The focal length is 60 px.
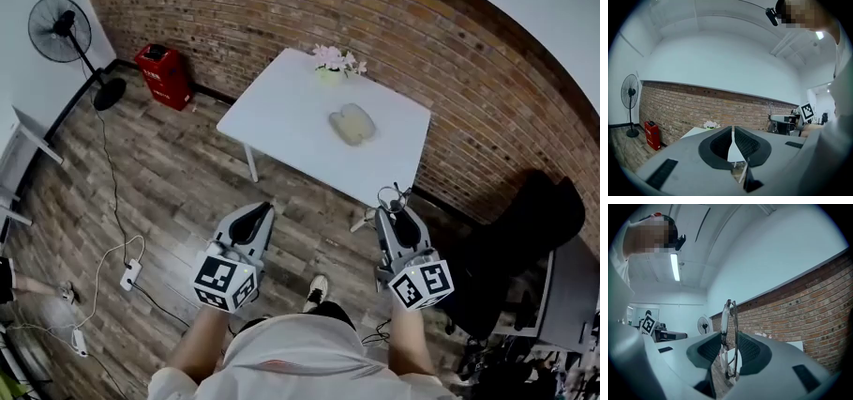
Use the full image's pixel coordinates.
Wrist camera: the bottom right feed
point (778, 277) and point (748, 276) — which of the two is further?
point (748, 276)

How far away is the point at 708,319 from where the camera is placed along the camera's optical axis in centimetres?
270.5

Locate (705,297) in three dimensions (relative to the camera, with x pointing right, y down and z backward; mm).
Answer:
(-1371, -287, -2978)

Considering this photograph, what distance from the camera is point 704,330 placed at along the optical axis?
6.911 ft

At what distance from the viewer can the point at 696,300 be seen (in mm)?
2725

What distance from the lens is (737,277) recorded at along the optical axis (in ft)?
3.41

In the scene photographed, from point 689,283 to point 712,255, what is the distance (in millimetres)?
1965

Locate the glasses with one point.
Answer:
[729, 338]

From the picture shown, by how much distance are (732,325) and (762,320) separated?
79.1cm

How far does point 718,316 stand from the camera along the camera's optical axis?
81.21 inches

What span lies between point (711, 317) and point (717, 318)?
2.288 ft

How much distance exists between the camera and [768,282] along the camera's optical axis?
23.01 inches

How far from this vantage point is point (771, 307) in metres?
0.67

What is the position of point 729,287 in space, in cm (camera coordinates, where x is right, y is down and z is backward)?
(-1.8, -34.8, -125.9)

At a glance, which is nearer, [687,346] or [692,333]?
[687,346]

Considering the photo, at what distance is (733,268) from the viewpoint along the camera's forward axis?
1.15m

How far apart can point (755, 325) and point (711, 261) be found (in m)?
2.23

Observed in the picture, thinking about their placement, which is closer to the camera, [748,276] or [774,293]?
[774,293]
